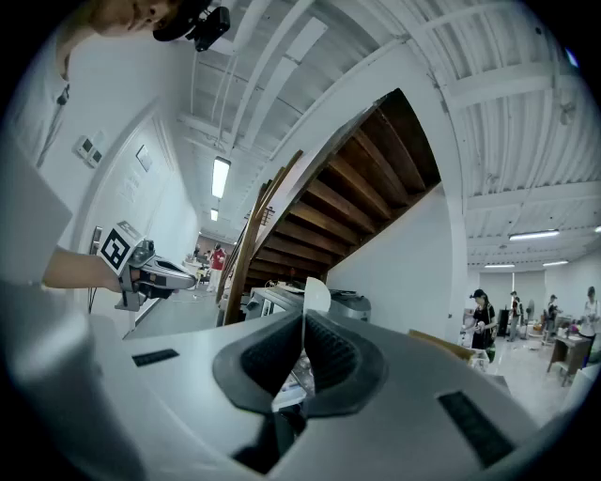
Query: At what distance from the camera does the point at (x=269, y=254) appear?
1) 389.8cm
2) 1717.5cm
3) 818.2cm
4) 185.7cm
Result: 4) 185.7cm
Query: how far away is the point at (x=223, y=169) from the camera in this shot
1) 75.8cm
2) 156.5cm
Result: 2) 156.5cm
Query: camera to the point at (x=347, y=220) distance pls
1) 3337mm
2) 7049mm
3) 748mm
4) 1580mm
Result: 4) 1580mm
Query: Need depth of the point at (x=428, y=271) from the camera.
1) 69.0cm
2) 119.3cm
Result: 2) 119.3cm
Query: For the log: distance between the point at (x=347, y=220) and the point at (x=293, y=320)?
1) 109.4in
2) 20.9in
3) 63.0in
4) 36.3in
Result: 3) 63.0in
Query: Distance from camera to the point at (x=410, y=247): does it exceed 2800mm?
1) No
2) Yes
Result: 1) No
